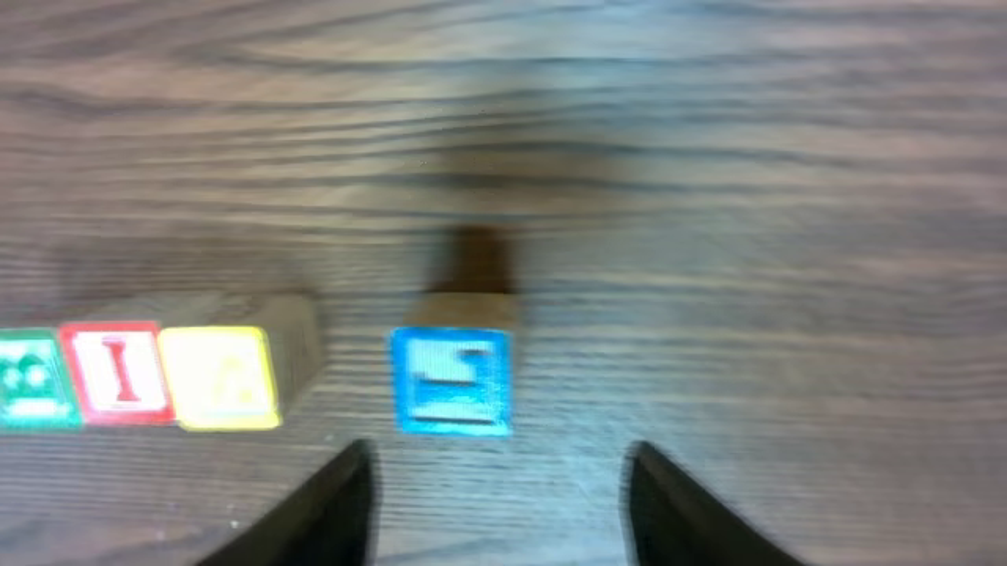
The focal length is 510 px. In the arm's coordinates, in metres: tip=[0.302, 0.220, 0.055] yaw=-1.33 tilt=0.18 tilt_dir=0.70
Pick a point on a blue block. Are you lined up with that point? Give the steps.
Blue block: at (449, 360)
Where the gripper would land: (510, 385)
Error right in the image ≈ -0.016 m
Error up in the image ≈ 0.007 m
Image right, in the arm's axes = (cos(yaw), sin(yaw)) = (cos(-1.33), sin(-1.33)) = (0.238, -0.971)
Image up, in the arm's axes = (-sin(yaw), cos(yaw)) = (0.971, 0.238)
Move = error right × image right + error up × image up = -0.016 × (0.238, -0.971) + 0.007 × (0.971, 0.238) = (0.003, 0.017) m
Target = tip + move = (0.302, 0.220) + (0.003, 0.017) = (0.305, 0.237) m
Length of the move = √(0.003² + 0.017²) = 0.017 m
Lined up (within 0.02 m)? 0.017 < 0.02, so yes
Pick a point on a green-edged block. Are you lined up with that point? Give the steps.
Green-edged block: at (36, 387)
Where the gripper would land: (510, 385)
Error right in the image ≈ -0.134 m
Error up in the image ≈ -0.008 m
Image right, in the arm's axes = (cos(yaw), sin(yaw)) = (cos(-1.33), sin(-1.33)) = (0.238, -0.971)
Image up, in the arm's axes = (-sin(yaw), cos(yaw)) = (0.971, 0.238)
Move = error right × image right + error up × image up = -0.134 × (0.238, -0.971) + (-0.008) × (0.971, 0.238) = (-0.040, 0.128) m
Target = tip + move = (0.302, 0.220) + (-0.040, 0.128) = (0.262, 0.348) m
Length of the move = √((-0.040)² + 0.128²) = 0.134 m
Lined up (within 0.02 m)? 0.134 ≥ 0.02, so no
